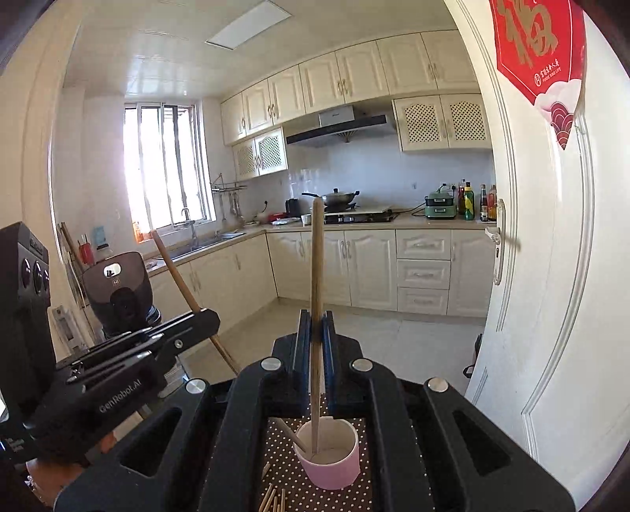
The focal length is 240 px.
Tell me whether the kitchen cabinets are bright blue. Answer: No, the kitchen cabinets are cream-colored.
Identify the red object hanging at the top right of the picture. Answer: It is a red decoration with a gold Chinese character on it.
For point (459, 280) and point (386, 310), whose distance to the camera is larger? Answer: Farther: point (386, 310)
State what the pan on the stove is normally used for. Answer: It is normally used for cooking food.
